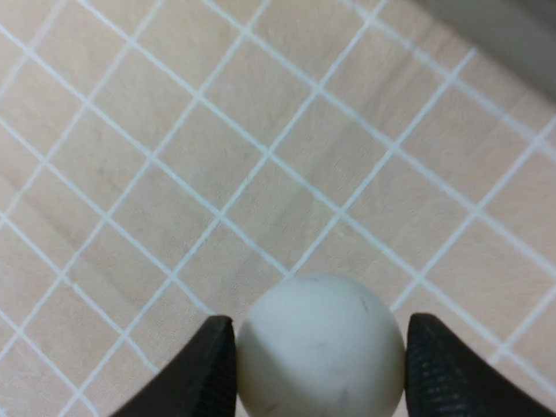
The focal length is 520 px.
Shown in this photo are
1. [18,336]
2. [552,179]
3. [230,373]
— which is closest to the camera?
[230,373]

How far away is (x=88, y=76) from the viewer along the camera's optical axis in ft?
0.944

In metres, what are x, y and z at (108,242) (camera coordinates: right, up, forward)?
(-0.089, -0.018, 0.280)

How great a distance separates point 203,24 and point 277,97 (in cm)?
5.5

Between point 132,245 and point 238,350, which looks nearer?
point 238,350

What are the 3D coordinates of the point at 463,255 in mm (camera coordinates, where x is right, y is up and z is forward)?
(85, -22, 236)

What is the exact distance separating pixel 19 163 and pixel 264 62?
14.6cm

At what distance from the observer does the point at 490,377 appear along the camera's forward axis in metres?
0.084

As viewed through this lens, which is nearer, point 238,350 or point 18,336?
point 238,350

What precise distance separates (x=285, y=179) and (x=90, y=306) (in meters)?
0.123

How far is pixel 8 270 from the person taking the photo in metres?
0.294

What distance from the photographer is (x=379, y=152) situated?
0.247 meters

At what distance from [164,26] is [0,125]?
108 mm

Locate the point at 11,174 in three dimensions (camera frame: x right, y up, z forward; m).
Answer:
(-0.145, 0.018, 0.297)

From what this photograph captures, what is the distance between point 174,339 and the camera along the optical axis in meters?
0.268

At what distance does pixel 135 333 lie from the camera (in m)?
0.273

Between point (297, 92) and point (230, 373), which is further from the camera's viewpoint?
point (297, 92)

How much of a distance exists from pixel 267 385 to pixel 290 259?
151 millimetres

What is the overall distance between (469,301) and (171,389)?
182mm

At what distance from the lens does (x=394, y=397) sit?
10.8 cm

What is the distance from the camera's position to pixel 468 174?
9.32 inches

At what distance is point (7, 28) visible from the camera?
0.302 meters

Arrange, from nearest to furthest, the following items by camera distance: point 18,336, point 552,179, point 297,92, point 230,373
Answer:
point 230,373 → point 552,179 → point 297,92 → point 18,336
